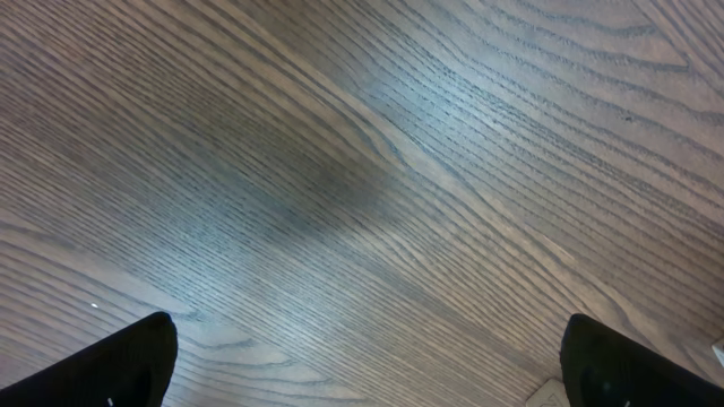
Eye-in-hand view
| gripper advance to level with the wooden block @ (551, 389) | 11.1 centimeters |
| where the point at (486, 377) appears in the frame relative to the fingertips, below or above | below |
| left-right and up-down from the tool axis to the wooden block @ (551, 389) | 13.9 centimeters right, 16.9 centimeters down |
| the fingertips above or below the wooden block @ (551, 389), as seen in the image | above |
